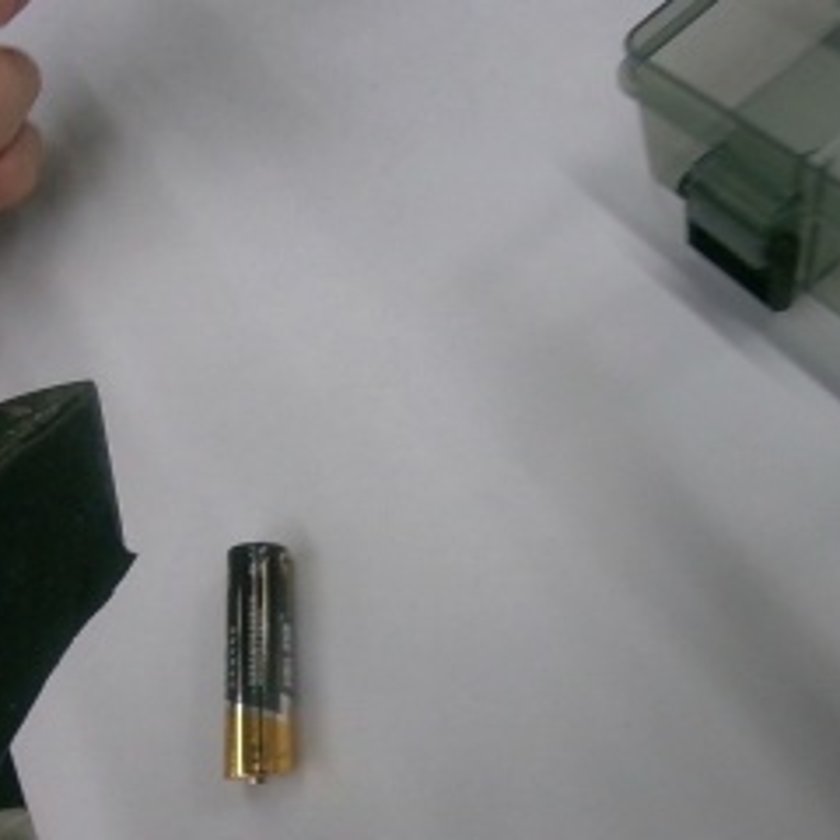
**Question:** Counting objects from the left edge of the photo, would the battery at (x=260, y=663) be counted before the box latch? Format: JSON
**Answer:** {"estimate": "yes"}

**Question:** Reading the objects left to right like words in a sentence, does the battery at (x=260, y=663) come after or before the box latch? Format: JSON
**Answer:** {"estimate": "before"}

